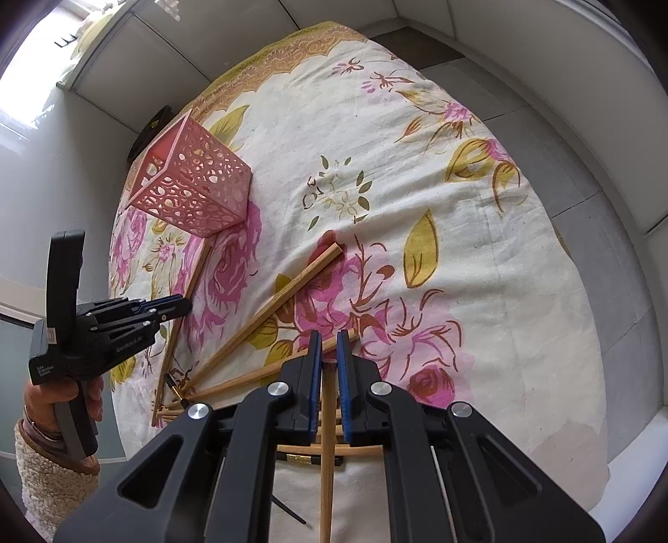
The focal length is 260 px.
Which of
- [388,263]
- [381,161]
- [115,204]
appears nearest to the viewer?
[388,263]

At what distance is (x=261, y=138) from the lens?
266mm

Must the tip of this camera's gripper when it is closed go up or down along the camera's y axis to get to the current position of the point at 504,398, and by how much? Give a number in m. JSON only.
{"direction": "down", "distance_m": 0.034}

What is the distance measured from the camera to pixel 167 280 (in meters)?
0.273

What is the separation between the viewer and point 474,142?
0.157m

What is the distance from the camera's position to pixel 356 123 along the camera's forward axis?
21.2 centimetres

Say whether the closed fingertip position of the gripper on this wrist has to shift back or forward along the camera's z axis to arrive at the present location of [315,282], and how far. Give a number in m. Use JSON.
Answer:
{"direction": "forward", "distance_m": 0.056}

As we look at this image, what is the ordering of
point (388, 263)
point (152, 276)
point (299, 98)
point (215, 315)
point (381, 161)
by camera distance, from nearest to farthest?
1. point (388, 263)
2. point (381, 161)
3. point (215, 315)
4. point (299, 98)
5. point (152, 276)

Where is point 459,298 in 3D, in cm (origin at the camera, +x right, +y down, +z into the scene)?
(7.8, 1.4, 14.0)

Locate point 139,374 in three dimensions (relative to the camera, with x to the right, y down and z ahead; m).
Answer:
(-0.258, 0.134, 0.260)

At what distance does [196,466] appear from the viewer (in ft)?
0.146

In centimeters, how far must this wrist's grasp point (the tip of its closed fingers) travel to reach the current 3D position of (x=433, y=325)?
6.3

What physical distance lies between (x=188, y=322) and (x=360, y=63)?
0.364 metres

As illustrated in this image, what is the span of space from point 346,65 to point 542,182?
46.7cm

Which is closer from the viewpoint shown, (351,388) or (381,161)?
(351,388)

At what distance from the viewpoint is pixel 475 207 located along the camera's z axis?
0.484ft

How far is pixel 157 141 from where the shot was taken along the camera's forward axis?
7.27 inches

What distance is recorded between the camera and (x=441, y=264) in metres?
0.150

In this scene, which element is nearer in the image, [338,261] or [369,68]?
[338,261]

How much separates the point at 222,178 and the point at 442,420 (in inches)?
9.25

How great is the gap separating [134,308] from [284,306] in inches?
6.42

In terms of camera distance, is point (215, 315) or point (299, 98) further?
point (299, 98)

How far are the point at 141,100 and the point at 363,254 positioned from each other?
3.796ft

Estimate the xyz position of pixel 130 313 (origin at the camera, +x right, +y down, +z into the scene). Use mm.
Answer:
(-202, 38, 202)

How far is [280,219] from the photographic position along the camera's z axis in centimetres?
21.7

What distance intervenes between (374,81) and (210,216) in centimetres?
22.6

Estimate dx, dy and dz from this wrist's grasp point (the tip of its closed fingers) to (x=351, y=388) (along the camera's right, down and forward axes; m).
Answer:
(0.006, -0.002, -0.056)
